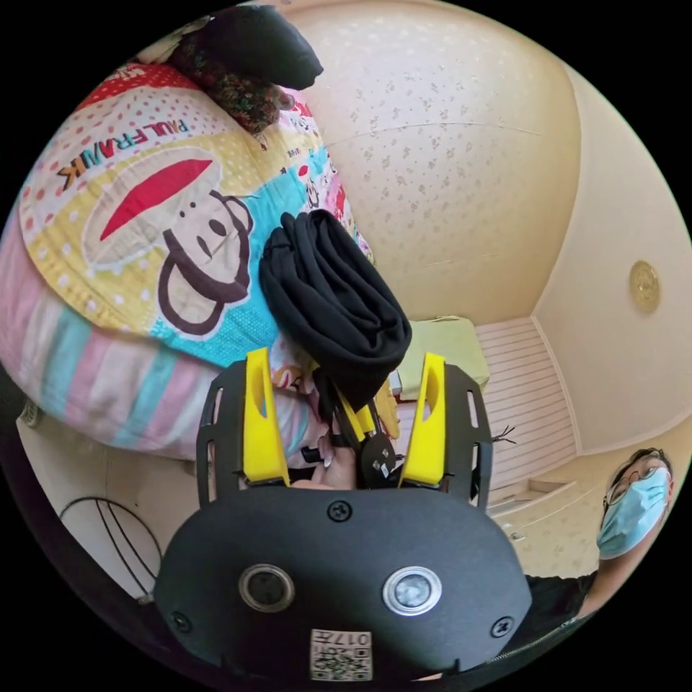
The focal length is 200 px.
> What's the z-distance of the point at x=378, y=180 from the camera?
About 126.1cm.
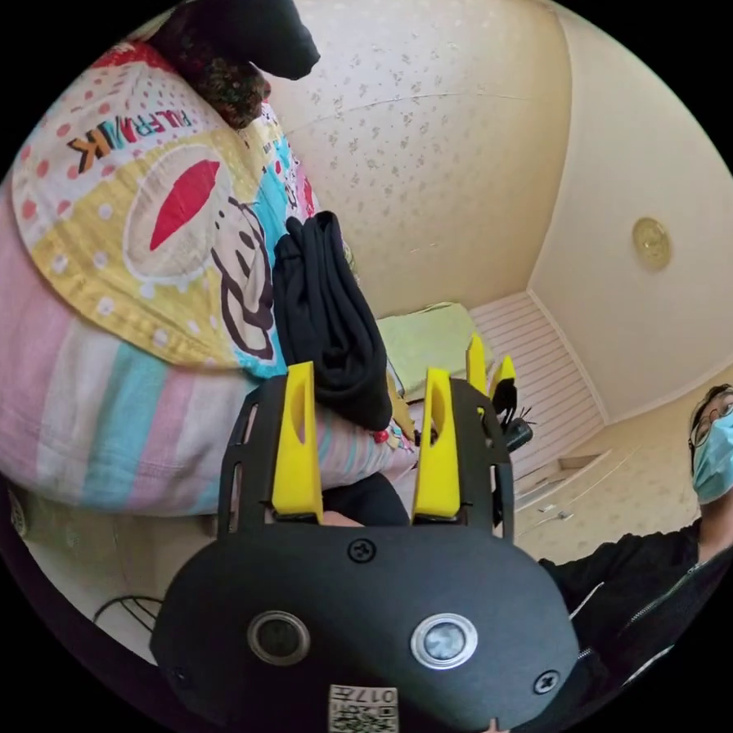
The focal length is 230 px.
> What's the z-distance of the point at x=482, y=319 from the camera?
About 311.5cm.
